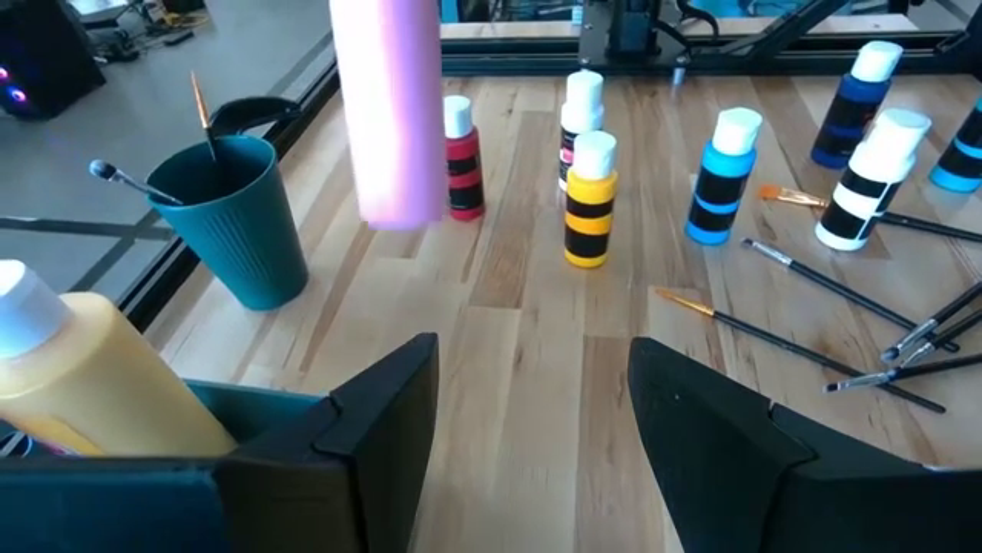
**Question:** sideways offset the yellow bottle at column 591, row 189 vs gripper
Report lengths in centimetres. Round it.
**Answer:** The left-right offset of the yellow bottle at column 591, row 189 with respect to the end effector is 5 centimetres to the right.

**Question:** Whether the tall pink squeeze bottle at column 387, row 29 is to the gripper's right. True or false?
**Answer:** False.

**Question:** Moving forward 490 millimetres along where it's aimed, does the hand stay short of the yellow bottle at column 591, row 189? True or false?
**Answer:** False.

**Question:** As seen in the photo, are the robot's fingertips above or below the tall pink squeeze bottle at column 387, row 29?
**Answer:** The robot's fingertips appear below the tall pink squeeze bottle at column 387, row 29 in the photo.

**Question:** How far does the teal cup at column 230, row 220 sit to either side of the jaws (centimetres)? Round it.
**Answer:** The arm's lateral step to align the jaws with the teal cup at column 230, row 220 is 17 centimetres to the left.

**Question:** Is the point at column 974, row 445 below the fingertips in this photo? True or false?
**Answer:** True.

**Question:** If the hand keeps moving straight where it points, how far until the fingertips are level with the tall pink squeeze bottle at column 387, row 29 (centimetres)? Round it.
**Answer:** Only counting the approach direction, the tall pink squeeze bottle at column 387, row 29 is forward of the fingertip plane by 14 centimetres.

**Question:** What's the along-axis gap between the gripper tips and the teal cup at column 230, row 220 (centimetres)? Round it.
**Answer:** For the fingertips to be even with the teal cup at column 230, row 220, the arm must advance 20 centimetres.

